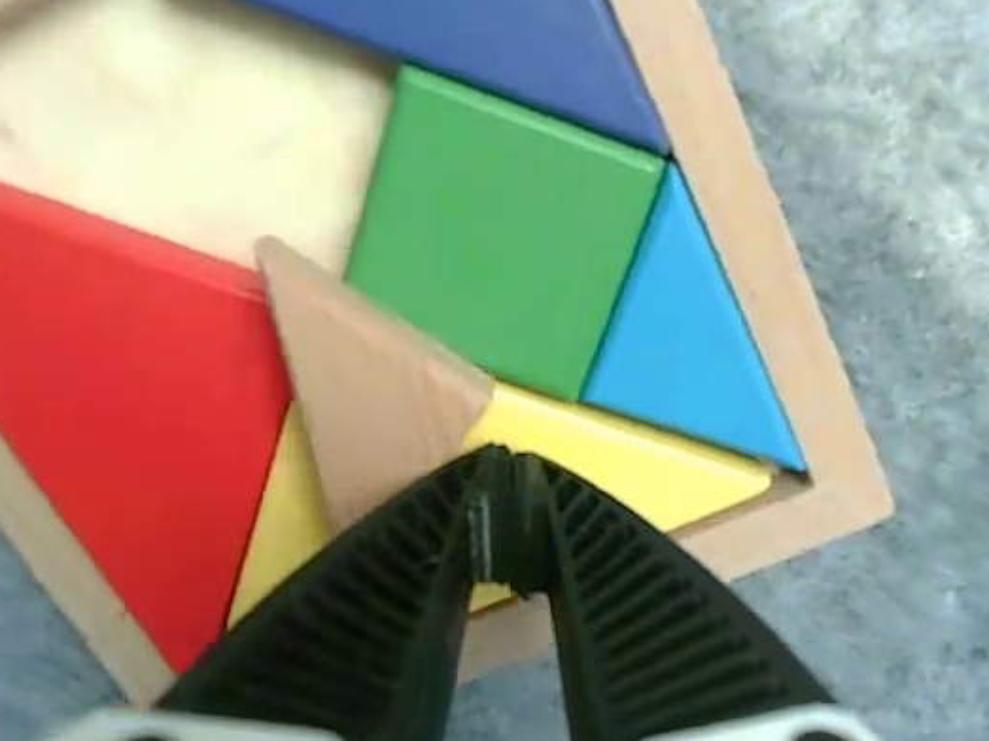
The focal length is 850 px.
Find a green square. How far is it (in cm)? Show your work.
Position in the image: (503, 214)
Edge pixels: (369, 190), (621, 282)
Size in the image = √((621 - 369)² + (282 - 190)²) = 268 px
Real size ≈ 3.5 cm
Depth = focal length × real size / size in the image = 850 × 3.5 / 268 = 11.1 cm
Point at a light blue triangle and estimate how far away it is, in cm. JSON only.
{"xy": [681, 367], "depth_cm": 11.6}
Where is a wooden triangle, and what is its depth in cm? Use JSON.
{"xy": [390, 403], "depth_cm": 11.1}
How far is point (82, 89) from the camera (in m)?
0.112
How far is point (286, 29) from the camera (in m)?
0.110
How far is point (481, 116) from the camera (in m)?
0.106
